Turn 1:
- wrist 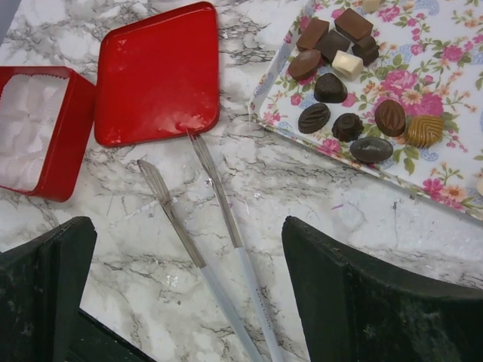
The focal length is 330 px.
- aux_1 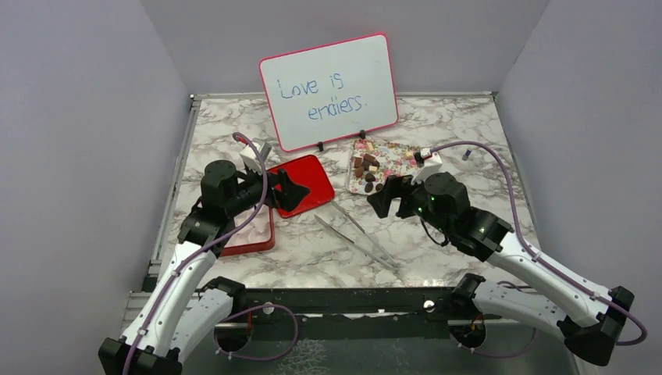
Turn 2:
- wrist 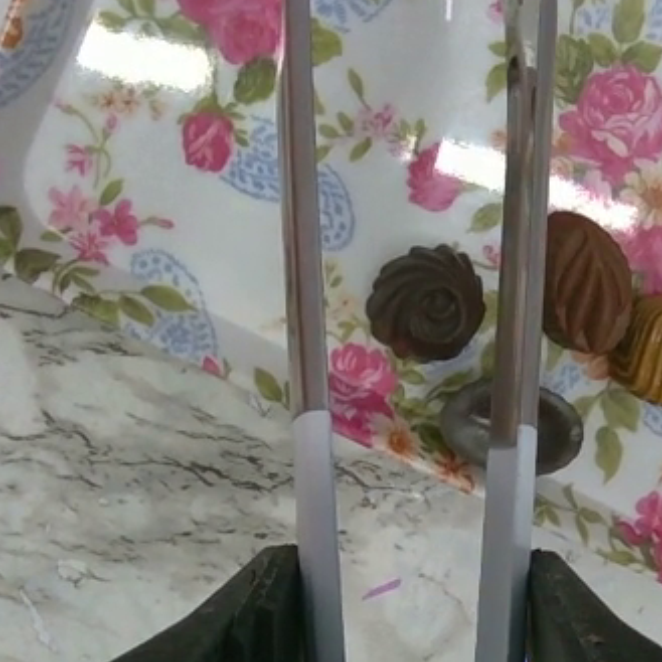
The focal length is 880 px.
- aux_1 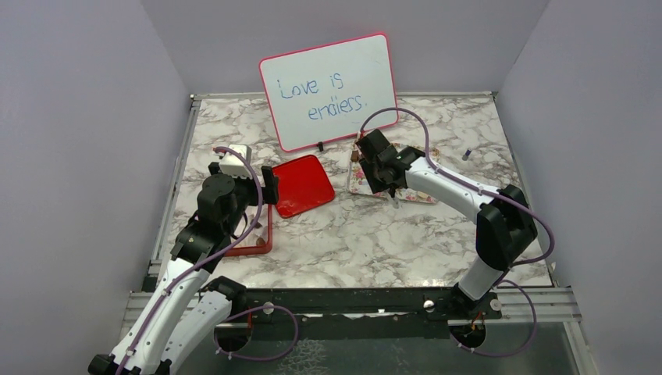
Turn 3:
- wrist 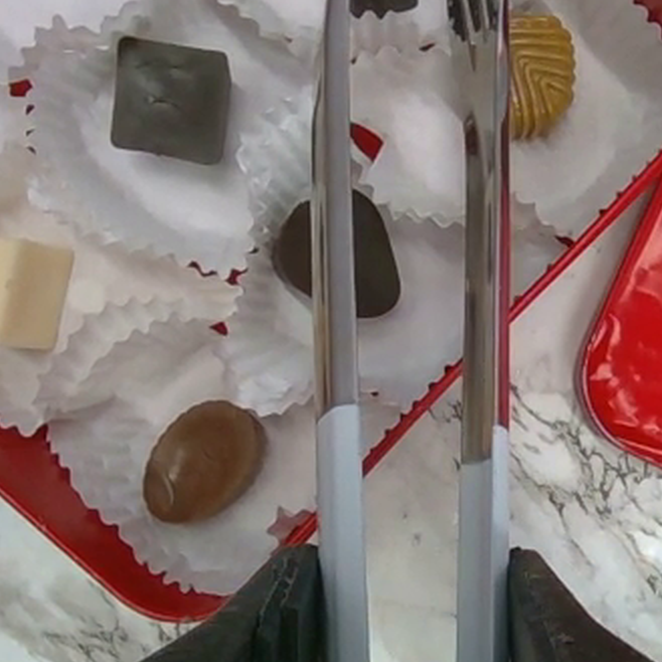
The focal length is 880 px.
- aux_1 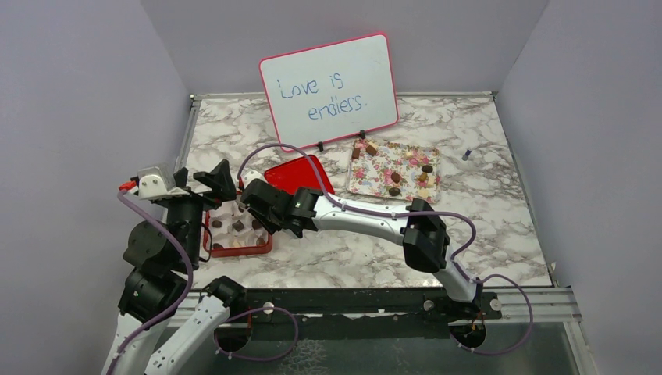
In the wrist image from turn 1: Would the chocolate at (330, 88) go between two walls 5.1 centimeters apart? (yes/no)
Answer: yes
